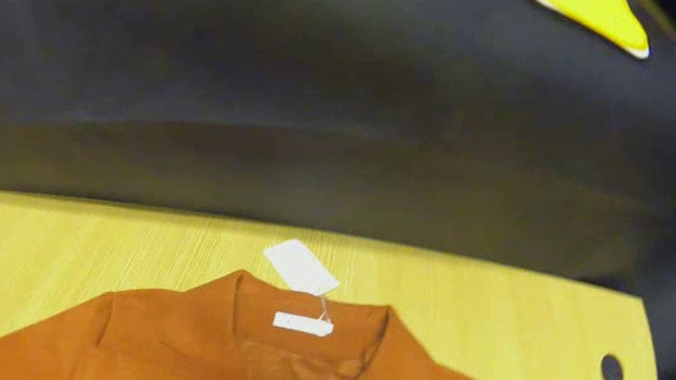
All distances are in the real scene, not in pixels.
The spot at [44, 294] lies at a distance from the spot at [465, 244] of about 0.497 m.
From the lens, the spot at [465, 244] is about 0.476 m away.
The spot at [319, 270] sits 0.433 m from the camera.
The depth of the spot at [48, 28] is 0.254 m.
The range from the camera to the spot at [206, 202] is 0.452 m.
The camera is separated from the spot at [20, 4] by 0.228 m.
